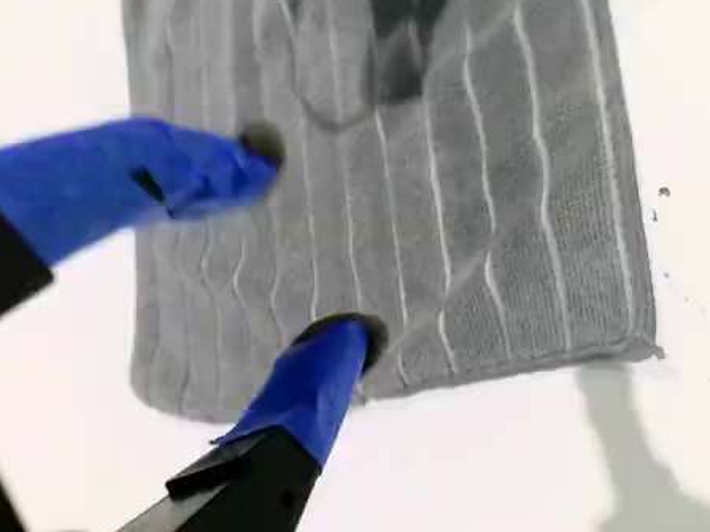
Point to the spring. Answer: no spring in this image
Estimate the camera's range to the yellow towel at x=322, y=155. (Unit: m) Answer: yellow towel not found
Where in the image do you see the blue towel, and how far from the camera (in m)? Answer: no blue towel visible
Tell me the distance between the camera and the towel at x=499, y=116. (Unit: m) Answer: approx. 0.272 m
